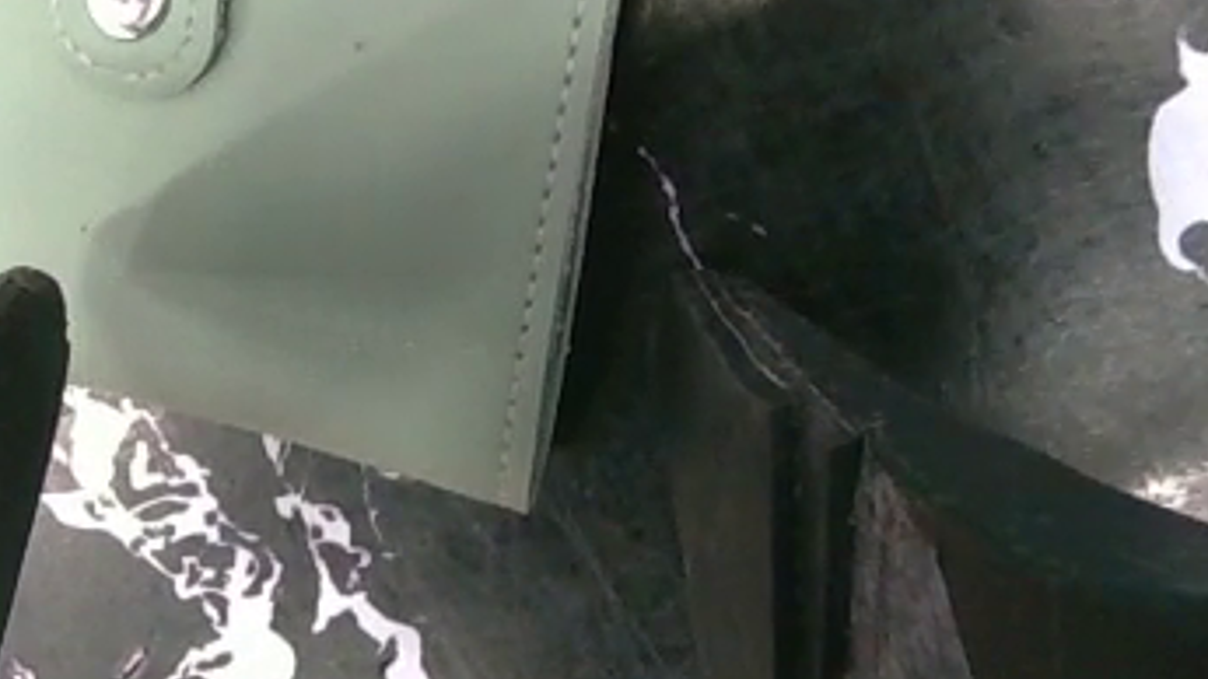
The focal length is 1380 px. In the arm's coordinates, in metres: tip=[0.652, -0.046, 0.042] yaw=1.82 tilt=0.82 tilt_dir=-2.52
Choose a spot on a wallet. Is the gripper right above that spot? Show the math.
Wallet: pixel (194, 26)
Where the gripper would land: (374, 287)
Offset right in the image ≈ -0.020 m
Offset up in the image ≈ 0.029 m
Image right, in the arm's axes = (cos(yaw), sin(yaw)) = (cos(1.82), sin(1.82)) = (-0.247, 0.969)
Image up, in the arm's axes = (-sin(yaw), cos(yaw)) = (-0.969, -0.247)
Move = offset right · image right + offset up · image up = -0.020 · (-0.247, 0.969) + 0.029 · (-0.969, -0.247) = (-0.023, -0.027) m
New position = tip + move = (0.652, -0.046) + (-0.023, -0.027) = (0.629, -0.073) m
Distance to move = √((-0.023)² + (-0.027)²) = 0.035 m
Lined up (within 0.02 m)? 0.035 ≥ 0.02, so no
